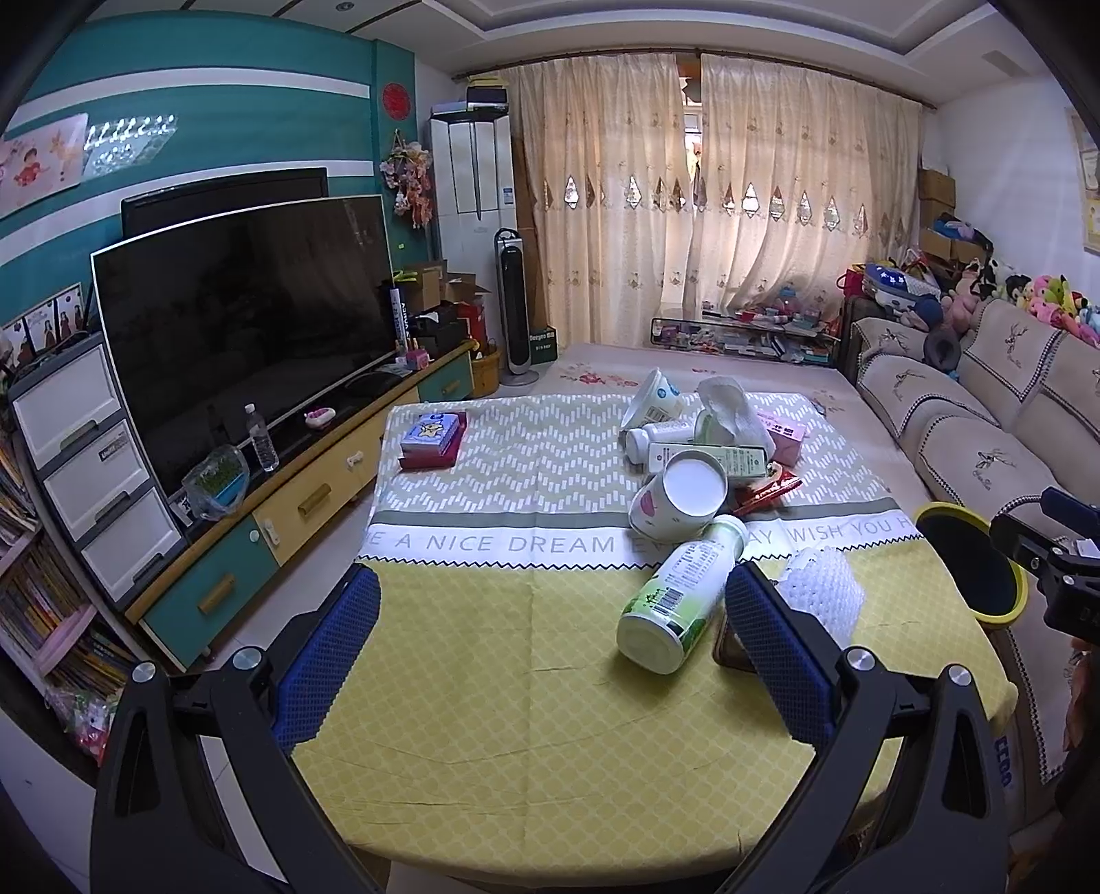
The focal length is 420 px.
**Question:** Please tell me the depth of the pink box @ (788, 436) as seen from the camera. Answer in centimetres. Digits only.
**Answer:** 44.3

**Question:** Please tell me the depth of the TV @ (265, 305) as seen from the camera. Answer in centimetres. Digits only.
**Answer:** 127.8

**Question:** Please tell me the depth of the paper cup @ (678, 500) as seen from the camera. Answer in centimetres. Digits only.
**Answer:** 30.0

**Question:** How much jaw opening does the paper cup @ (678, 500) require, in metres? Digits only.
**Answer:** 0.053

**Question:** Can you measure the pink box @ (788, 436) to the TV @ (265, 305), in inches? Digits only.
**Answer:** 66.0

